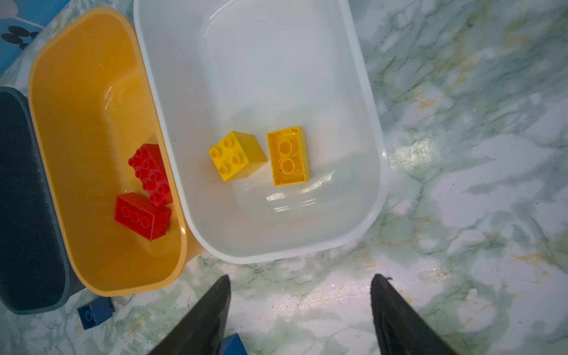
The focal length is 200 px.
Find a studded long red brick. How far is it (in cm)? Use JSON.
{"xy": [150, 175], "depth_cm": 22.8}
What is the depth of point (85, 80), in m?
0.234
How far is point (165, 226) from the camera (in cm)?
24.4
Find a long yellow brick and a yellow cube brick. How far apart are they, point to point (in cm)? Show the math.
Long yellow brick: pixel (287, 155), depth ~ 18.3 cm
Yellow cube brick: pixel (237, 155), depth ~ 17.2 cm
Offset in the image plane ~ 4.3 cm
Depth offset = 18.3 - 17.2 = 1.1 cm
Straight-line distance = sqrt(offset in the image plane**2 + depth offset**2) = sqrt(4.3**2 + 1.1**2) = 4.4 cm
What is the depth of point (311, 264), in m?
0.209
